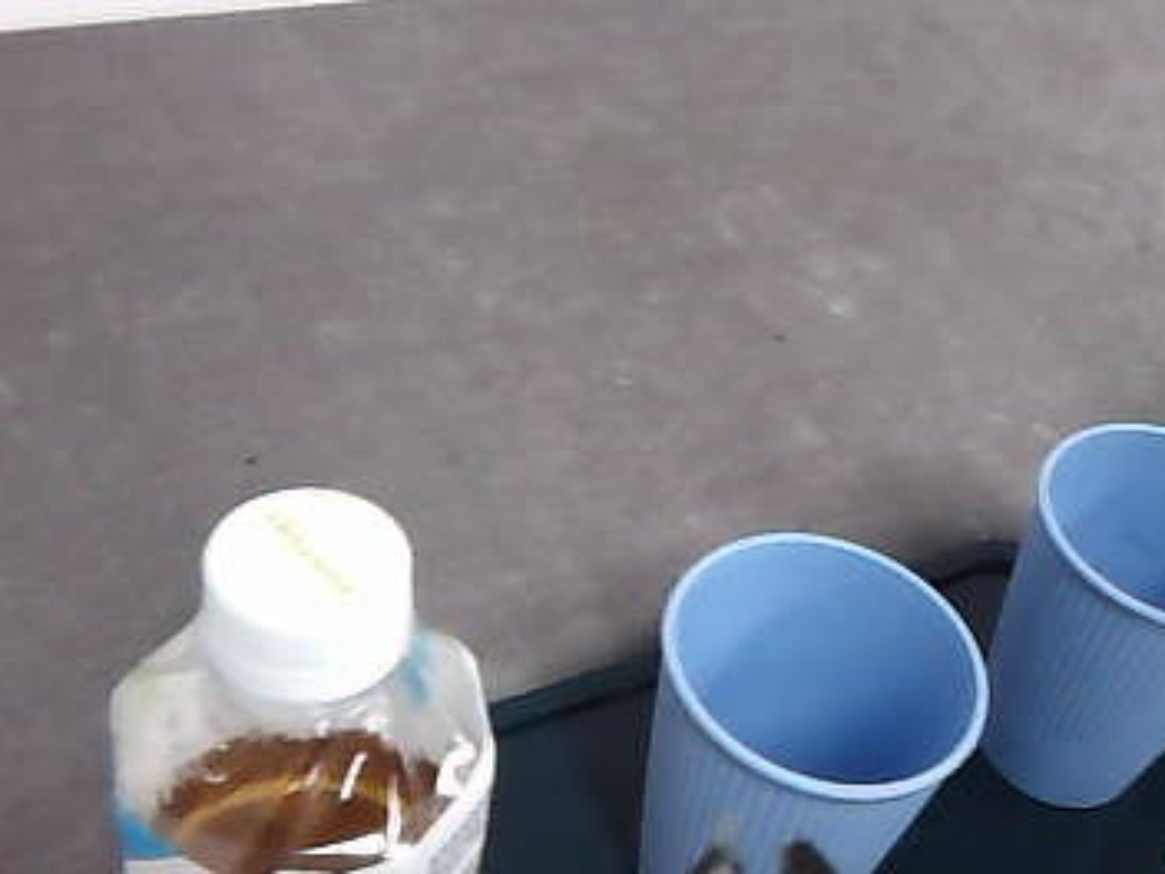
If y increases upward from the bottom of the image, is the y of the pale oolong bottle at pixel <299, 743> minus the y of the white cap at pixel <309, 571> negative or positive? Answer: Negative.
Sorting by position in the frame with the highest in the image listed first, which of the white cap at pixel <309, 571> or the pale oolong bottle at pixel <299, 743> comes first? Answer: The white cap.
